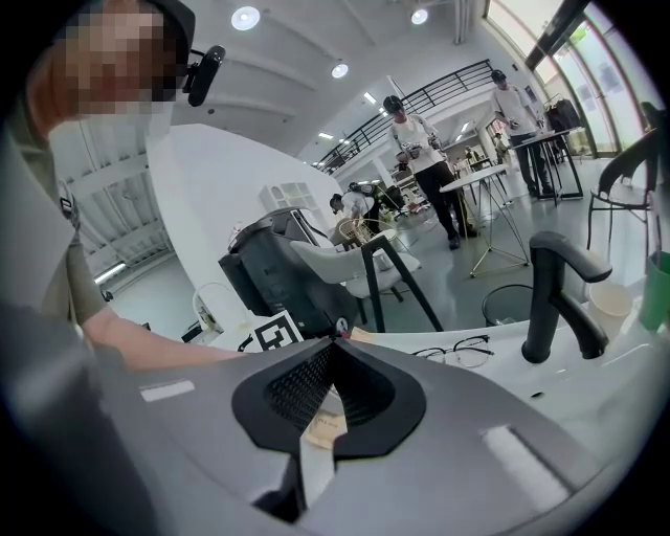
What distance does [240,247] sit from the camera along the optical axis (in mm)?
1065

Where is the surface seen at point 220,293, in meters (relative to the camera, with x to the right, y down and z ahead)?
(-0.937, 0.256, 1.095)

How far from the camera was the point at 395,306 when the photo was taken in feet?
3.866

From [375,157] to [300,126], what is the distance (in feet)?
8.883

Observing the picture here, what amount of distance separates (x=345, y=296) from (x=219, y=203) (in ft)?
6.847

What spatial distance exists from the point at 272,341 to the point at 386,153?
576.2cm

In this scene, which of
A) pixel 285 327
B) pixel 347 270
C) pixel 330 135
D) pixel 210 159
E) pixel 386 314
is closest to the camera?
pixel 285 327

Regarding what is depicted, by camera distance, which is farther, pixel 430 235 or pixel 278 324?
pixel 430 235

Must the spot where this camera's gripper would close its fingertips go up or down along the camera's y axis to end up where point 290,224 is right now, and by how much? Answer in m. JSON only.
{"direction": "up", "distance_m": 0.319}

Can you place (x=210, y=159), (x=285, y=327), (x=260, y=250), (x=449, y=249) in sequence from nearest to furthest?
(x=285, y=327)
(x=260, y=250)
(x=449, y=249)
(x=210, y=159)

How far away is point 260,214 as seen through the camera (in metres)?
2.299

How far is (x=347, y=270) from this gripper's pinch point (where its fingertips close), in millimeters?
530

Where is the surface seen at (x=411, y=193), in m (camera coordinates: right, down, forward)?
(2.121, -1.938, 3.997)

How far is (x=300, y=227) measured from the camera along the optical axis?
1.138 m

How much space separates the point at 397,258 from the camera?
0.617 m

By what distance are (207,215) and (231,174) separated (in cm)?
87.3

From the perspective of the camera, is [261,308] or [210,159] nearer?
[261,308]

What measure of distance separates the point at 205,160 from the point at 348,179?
172.20 inches

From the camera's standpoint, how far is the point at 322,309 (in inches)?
42.31

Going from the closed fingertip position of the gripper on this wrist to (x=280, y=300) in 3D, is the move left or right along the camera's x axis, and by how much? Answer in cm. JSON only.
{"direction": "left", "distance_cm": 40.6}

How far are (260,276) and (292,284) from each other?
0.280 meters

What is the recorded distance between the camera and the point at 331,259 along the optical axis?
0.643 metres

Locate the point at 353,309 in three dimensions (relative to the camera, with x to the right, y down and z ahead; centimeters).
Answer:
(13.8, 38.9, 126.0)

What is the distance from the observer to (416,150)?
1206 millimetres

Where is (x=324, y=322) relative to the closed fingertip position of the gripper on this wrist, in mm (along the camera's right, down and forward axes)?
(-82, 380, 968)

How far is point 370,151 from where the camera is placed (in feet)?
14.396

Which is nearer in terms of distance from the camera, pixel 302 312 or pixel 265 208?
pixel 302 312
